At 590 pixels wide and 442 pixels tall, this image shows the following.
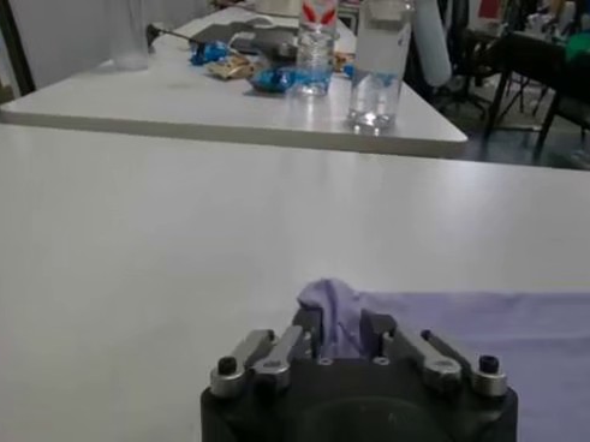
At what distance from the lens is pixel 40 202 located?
31.9cm

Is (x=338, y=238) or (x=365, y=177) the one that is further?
(x=365, y=177)

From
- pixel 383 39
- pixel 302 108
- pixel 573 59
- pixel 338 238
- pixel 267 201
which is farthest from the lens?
pixel 573 59

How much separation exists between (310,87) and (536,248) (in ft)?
1.515

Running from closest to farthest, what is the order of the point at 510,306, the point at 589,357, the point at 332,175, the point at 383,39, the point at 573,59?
the point at 589,357 → the point at 510,306 → the point at 332,175 → the point at 383,39 → the point at 573,59

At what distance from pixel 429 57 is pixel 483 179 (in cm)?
178.0

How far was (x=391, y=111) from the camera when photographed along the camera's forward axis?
52.9cm

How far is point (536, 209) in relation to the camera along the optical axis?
0.357m

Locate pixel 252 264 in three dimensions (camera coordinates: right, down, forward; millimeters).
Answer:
(-27, 29, 267)

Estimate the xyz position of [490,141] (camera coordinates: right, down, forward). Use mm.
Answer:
(1493, -608, 2919)

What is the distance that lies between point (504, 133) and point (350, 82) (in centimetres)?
283.1

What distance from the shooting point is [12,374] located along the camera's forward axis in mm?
191

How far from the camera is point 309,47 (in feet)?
2.023

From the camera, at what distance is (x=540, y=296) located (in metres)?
0.251

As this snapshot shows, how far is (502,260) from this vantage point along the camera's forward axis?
288 millimetres

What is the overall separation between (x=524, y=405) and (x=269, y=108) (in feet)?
1.579

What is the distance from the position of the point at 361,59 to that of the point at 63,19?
6.350 ft

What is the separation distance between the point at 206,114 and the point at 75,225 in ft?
0.902

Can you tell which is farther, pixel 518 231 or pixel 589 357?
pixel 518 231

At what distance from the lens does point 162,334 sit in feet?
0.704

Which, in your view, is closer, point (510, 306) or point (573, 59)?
point (510, 306)

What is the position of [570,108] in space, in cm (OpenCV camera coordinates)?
(180.9, -73.9, 247.8)

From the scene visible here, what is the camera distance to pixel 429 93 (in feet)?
7.028
